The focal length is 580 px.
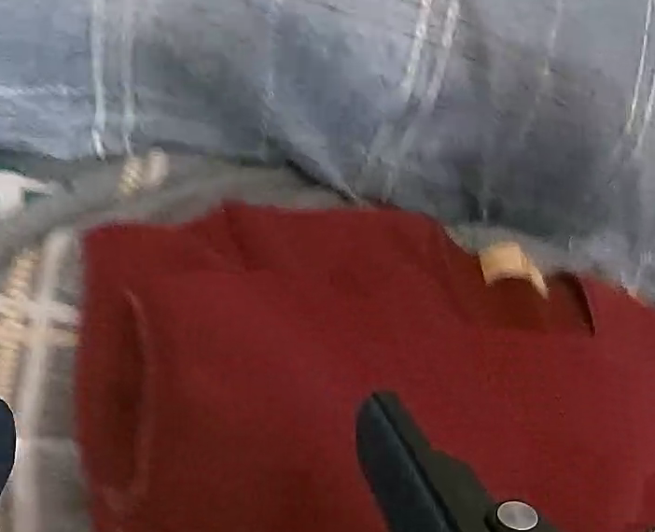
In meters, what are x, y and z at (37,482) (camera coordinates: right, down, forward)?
(-0.080, 0.064, 0.143)

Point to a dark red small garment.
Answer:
(302, 405)

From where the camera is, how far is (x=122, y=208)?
0.214m

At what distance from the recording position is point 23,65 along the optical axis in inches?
9.20

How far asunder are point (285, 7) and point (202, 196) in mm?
92

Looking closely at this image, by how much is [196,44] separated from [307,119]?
0.209 ft

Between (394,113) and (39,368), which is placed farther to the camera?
(394,113)

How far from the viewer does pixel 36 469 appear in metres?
0.146

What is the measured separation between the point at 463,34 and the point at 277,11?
92 mm

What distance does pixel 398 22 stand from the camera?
0.254 metres

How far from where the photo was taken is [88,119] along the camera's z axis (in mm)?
257

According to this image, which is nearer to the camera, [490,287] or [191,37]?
[191,37]

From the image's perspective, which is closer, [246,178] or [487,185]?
[246,178]

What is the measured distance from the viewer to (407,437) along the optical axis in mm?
93

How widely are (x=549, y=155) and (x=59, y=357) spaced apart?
27.0 centimetres

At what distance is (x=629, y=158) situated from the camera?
319 millimetres

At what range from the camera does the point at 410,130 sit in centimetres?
28.6

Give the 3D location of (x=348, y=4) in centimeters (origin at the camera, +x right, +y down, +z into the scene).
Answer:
(1.4, -11.7, 24.5)
